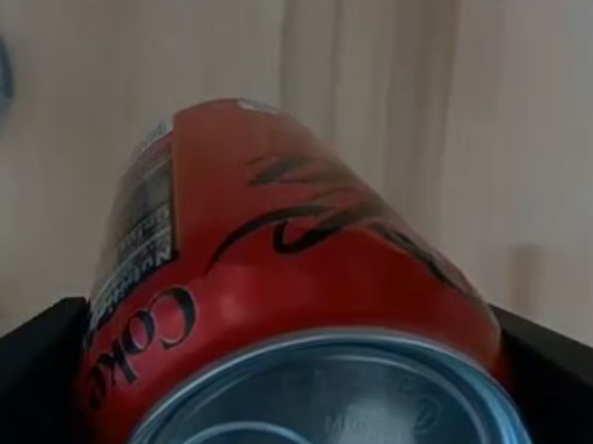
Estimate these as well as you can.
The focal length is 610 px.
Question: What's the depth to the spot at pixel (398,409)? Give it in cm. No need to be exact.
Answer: 8 cm.

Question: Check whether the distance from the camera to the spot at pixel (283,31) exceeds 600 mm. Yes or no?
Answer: No.

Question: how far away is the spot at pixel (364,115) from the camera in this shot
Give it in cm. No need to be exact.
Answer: 27 cm.

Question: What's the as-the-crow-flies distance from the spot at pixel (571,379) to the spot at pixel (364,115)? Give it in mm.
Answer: 202 mm.

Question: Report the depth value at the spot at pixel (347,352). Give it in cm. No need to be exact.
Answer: 7 cm.

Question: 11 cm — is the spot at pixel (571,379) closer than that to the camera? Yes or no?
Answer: Yes.

